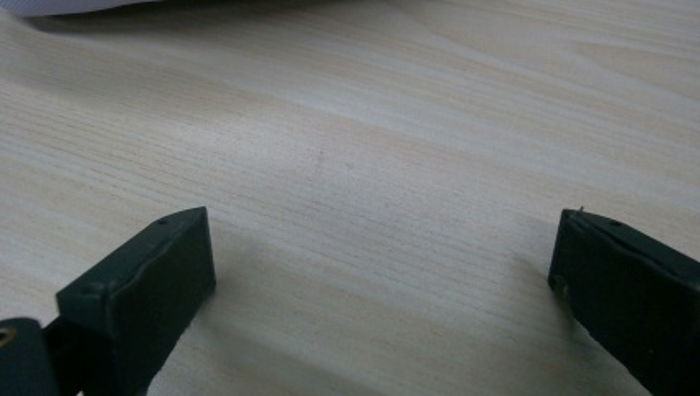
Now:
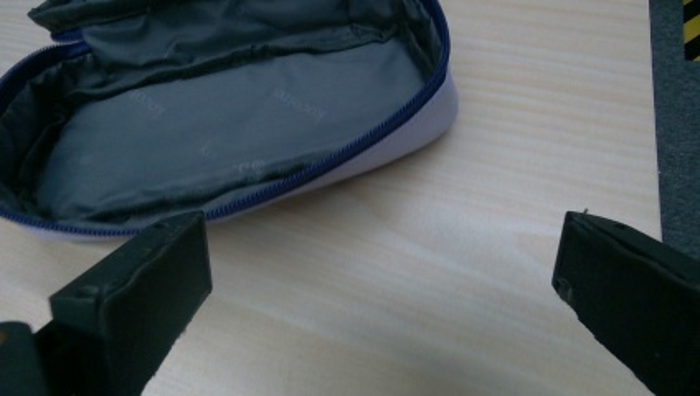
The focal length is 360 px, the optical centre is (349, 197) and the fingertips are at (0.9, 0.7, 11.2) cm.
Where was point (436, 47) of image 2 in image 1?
out of view
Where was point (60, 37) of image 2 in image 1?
out of view
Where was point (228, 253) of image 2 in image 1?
[244, 46]
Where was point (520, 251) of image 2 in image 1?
[581, 57]
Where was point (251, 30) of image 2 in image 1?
out of view
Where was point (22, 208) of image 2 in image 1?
out of view
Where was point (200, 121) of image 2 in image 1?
out of view
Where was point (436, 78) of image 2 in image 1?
out of view
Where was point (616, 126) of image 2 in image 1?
out of view
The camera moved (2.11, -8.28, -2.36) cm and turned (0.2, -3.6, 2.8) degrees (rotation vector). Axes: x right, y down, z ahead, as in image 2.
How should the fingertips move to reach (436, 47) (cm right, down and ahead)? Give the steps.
Match in image 1: out of view, so can't triangulate
Depth ≈ 17.4 cm
Right of the camera = (x − centre x) × depth ÷ focal length = (436 − 349) × 17.4 ÷ 360 = 4.2 cm
Down from the camera = (y − centre y) × depth ÷ focal length = (47 − 197) × 17.4 ÷ 360 = -7.2 cm
Offset = (right, down, depth) − fingertips = (4.2, -7.2, 17.4) − (0.9, 0.7, 11.2) = (3.3, -7.9, 6.2) cm
Would the fingertips close on that exact spot? no
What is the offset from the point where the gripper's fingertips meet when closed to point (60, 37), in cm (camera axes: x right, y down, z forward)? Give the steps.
Match in image 1: out of view, so can't triangulate
Depth ≈ 20.4 cm
Right of the camera ≈ -16.5 cm
Down from the camera ≈ -9.2 cm
Offset = (right, down, depth) − fingertips = (-16.5, -9.2, 20.4) − (0.9, 0.7, 11.2) = (-17.4, -9.9, 9.2) cm
Would the fingertips close on that exact spot? no
